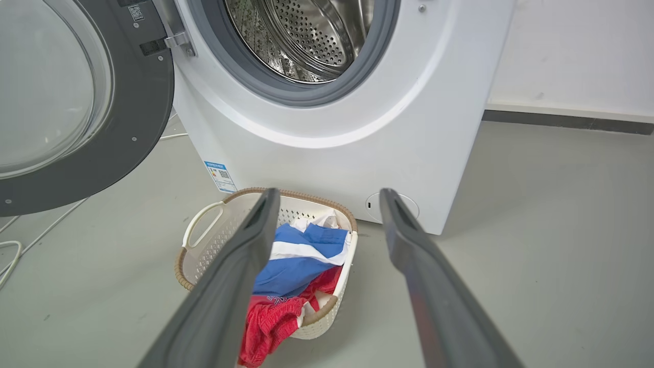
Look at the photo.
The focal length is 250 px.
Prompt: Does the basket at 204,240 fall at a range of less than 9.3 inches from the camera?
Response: Nope

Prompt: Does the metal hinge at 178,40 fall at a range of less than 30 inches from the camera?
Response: Yep

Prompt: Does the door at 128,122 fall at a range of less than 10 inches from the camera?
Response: Nope

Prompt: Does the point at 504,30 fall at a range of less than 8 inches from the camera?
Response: Nope

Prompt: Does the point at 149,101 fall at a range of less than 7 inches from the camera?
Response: Nope

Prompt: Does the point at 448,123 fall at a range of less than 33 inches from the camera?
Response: Yep

